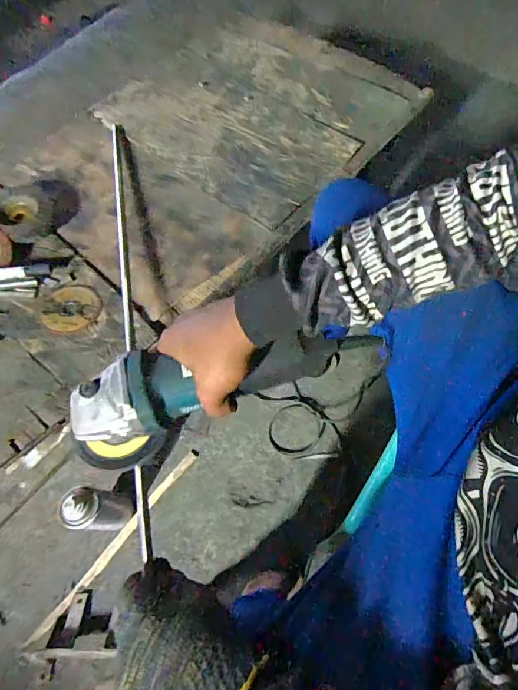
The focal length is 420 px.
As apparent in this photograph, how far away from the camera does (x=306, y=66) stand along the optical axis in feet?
2.468

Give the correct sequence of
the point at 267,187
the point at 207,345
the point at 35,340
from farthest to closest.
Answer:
1. the point at 267,187
2. the point at 35,340
3. the point at 207,345

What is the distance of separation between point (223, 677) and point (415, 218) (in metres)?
0.363

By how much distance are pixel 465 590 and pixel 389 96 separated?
74.0 cm

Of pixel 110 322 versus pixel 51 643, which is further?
pixel 51 643

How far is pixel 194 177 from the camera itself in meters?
0.670

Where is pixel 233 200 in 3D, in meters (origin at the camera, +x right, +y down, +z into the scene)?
(-0.035, -0.225, 0.647)

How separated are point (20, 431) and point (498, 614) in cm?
47.6

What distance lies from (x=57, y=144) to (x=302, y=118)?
1.318ft

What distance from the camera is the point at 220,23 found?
794 mm

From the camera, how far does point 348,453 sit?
86.2 cm

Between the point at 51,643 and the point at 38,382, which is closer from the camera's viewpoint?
the point at 38,382

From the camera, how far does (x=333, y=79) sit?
73.4cm

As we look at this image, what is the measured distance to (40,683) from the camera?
2.460 ft

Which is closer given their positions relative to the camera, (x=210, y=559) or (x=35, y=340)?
(x=35, y=340)

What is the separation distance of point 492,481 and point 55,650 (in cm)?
75.6

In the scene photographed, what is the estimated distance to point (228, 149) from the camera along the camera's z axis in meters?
0.687

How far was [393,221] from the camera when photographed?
302 mm

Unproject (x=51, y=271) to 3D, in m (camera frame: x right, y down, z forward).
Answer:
(-0.266, -0.099, 0.587)

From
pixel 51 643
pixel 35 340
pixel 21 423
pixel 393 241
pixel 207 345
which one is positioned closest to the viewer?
pixel 393 241

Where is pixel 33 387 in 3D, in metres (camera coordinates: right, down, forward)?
(-0.250, 0.046, 0.516)

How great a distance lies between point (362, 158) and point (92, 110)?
0.459m

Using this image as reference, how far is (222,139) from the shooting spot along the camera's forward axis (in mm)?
695
